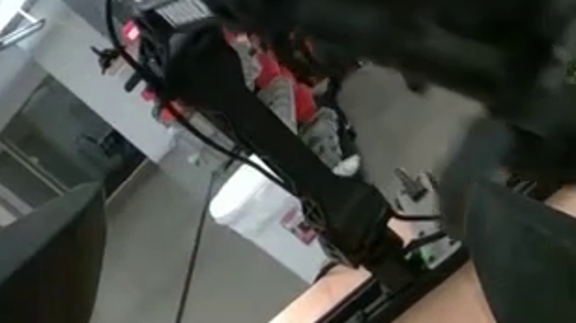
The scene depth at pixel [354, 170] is 292.8 cm.
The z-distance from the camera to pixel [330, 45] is 30.9 cm.
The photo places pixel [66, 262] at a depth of 8.5 cm.
